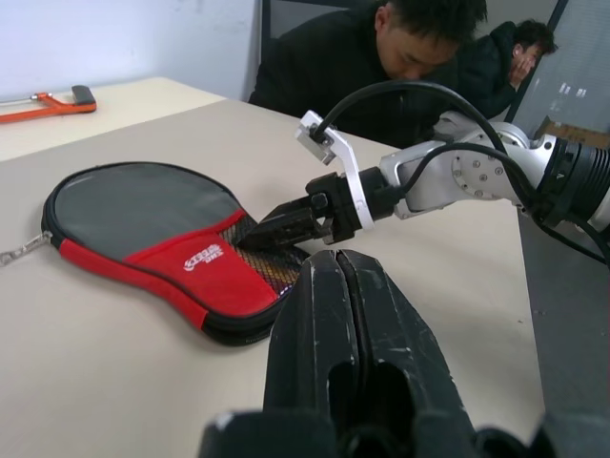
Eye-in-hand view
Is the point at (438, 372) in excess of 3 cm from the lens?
yes
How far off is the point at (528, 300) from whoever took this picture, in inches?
14.4
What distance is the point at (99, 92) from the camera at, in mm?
650
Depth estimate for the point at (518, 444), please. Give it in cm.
5.4
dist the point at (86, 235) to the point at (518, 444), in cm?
33.7
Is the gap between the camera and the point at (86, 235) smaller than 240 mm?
no
